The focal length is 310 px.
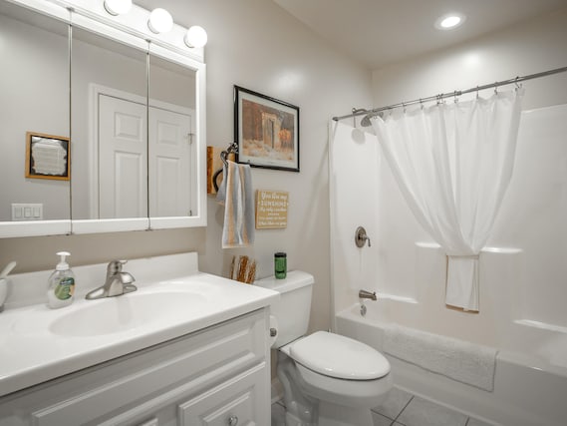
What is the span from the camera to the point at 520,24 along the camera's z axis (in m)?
2.10

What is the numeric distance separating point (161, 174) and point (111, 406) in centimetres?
88

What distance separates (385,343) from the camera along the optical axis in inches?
78.1

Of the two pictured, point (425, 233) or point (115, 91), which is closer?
point (115, 91)

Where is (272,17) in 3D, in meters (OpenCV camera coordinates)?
(-0.07, -1.20, 1.88)

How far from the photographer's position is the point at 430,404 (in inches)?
72.1

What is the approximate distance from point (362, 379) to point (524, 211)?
170 centimetres

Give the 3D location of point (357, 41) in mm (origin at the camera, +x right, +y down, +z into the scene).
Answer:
(557, -1293, 2313)

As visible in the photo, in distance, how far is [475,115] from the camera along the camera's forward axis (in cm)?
188

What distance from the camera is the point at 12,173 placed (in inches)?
37.9

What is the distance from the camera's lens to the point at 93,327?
3.32 feet

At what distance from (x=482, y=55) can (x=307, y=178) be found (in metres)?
1.61

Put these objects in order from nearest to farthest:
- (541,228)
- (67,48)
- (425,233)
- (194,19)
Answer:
(67,48) → (194,19) → (541,228) → (425,233)

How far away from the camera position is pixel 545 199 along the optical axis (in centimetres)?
202

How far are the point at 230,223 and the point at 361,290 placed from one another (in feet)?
4.71

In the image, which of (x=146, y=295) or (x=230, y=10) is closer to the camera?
(x=146, y=295)

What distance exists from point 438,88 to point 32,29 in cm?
256

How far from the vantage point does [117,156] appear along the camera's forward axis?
47.4 inches

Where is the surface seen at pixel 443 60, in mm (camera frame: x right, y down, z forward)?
(1276, -1211, 2427)

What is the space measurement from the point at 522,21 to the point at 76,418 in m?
3.08

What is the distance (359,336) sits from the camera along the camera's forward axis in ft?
6.91

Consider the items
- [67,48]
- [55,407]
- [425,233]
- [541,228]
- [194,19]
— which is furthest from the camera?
[425,233]

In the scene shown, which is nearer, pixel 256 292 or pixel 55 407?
pixel 55 407
